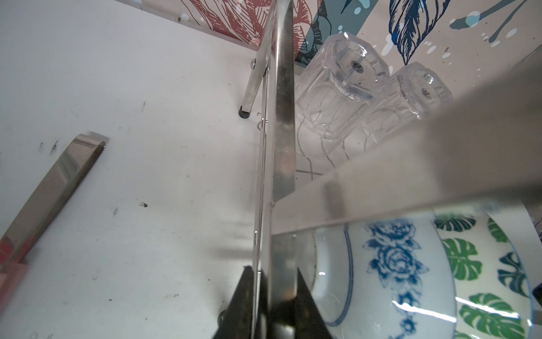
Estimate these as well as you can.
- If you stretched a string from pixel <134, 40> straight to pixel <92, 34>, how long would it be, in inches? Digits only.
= 1.7
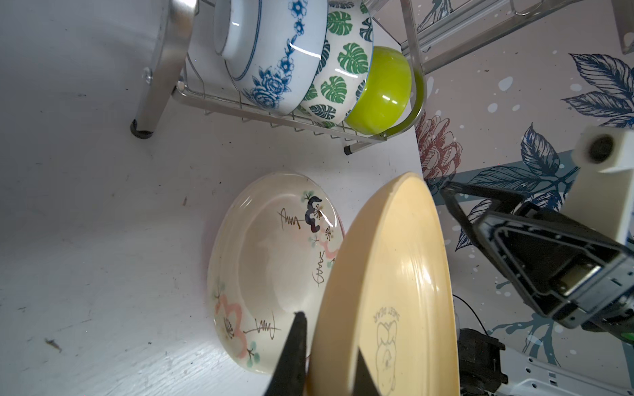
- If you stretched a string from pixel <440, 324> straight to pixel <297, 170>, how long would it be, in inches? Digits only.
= 9.3
